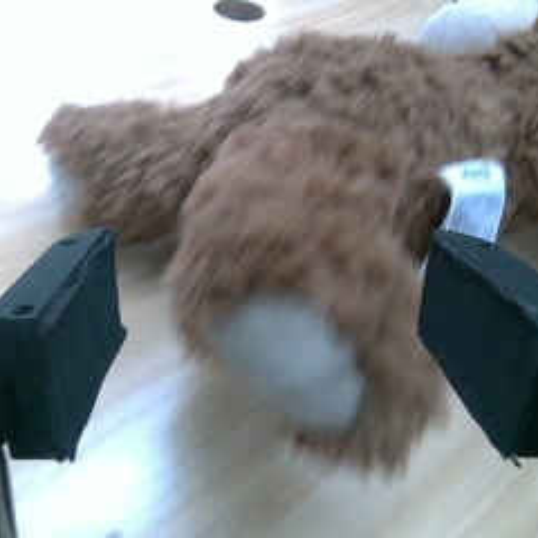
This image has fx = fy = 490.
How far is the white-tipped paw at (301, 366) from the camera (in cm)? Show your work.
Real size ≈ 4.8 cm
Edges: (243, 308), (352, 417)
Size in the image = √((352 − 243)² + (417 − 308)²) = 154 px
Depth = focal length × real size / size in the image = 490 × 4.8 / 154 = 15.3 cm
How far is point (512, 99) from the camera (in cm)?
20.9
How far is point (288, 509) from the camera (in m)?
0.189
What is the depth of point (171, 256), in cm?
26.0
